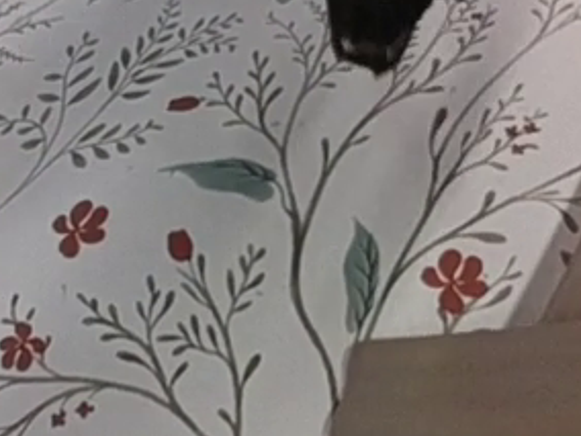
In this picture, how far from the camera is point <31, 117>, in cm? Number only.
20.6
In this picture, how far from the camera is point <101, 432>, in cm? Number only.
14.4
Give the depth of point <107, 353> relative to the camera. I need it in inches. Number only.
6.1
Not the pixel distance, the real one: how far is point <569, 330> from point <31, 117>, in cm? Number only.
16.5
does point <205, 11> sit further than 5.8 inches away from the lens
yes
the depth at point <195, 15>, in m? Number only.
0.224
